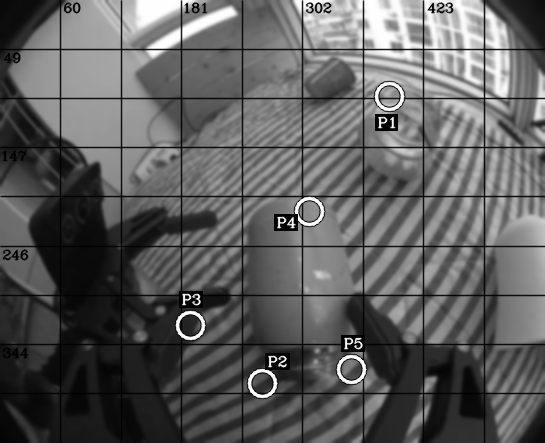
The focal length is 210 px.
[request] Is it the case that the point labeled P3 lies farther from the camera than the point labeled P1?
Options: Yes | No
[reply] No
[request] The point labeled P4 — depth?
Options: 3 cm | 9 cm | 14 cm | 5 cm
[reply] 14 cm
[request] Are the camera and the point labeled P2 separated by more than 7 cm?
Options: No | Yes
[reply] Yes
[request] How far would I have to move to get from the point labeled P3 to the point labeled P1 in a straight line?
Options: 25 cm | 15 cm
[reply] 25 cm
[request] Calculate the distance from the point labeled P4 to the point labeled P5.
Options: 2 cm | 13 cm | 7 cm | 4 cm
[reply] 13 cm
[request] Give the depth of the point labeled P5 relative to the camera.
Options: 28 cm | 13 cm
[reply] 13 cm
